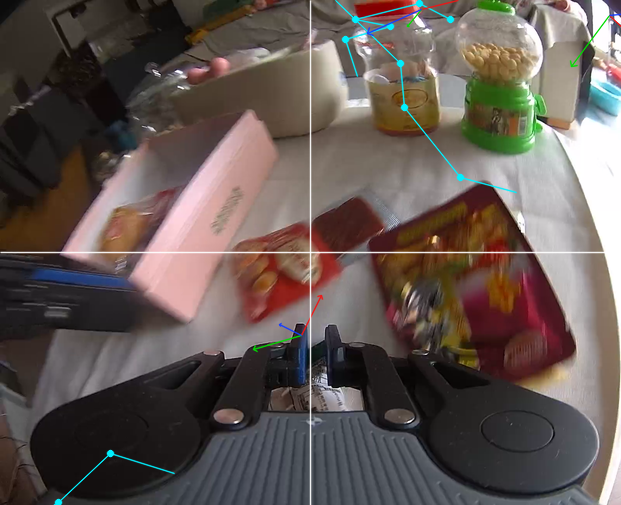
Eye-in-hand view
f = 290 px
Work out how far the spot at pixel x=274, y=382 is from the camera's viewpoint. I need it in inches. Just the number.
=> 3.4
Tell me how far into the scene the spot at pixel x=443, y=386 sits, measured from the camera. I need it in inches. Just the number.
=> 2.6
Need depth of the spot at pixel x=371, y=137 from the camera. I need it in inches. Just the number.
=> 11.3
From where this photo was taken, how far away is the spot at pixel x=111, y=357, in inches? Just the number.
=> 8.6
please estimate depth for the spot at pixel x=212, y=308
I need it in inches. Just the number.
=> 8.6
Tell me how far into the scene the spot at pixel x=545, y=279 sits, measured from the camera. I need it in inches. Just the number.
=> 4.3
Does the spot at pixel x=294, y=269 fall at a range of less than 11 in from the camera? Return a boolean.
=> true
